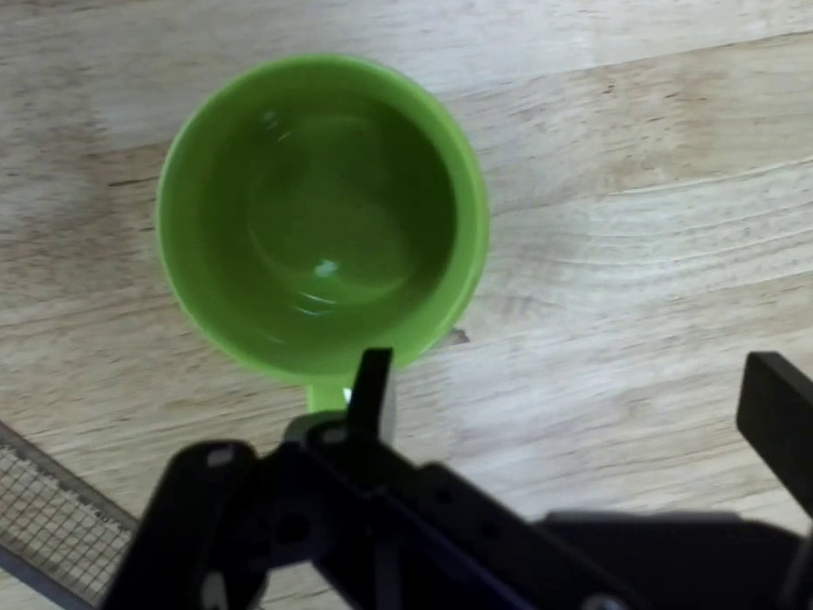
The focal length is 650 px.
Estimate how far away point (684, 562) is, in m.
0.088
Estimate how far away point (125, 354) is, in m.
0.260
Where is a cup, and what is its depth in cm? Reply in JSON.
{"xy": [324, 223], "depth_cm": 25.3}
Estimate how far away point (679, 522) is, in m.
0.097
